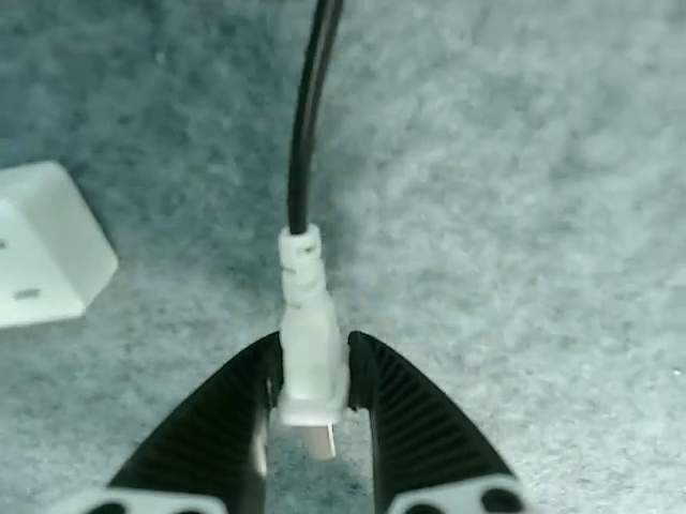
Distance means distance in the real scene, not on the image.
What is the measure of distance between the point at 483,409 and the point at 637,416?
5.1 centimetres

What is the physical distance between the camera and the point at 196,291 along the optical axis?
4.92 inches

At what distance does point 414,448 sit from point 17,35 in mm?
106

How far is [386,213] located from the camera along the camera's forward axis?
0.364ft

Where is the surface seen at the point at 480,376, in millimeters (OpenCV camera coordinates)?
(38, 36, 145)

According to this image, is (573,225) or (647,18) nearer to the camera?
(647,18)

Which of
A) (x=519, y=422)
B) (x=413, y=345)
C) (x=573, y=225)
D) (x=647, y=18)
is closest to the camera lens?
(x=647, y=18)

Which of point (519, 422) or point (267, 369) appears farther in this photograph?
point (519, 422)

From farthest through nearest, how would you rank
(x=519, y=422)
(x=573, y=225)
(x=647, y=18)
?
(x=519, y=422) > (x=573, y=225) > (x=647, y=18)

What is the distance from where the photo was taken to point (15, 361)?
141 mm

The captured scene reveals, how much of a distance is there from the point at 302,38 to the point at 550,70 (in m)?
0.047

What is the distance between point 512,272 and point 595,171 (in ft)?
0.099

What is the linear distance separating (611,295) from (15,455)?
200 millimetres

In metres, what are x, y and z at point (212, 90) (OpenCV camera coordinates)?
(-0.028, -0.033, 0.095)

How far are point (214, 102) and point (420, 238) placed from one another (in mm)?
54

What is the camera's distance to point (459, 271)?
12.1 centimetres

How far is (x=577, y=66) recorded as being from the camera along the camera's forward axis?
9.3 centimetres

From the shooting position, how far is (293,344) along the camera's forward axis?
0.350ft

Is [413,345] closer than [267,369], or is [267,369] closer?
[267,369]

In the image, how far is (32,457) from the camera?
0.169 metres

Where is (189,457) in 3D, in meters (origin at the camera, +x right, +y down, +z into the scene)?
(-0.028, 0.034, 0.082)

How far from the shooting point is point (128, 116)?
98 mm

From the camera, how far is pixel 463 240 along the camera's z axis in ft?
0.378
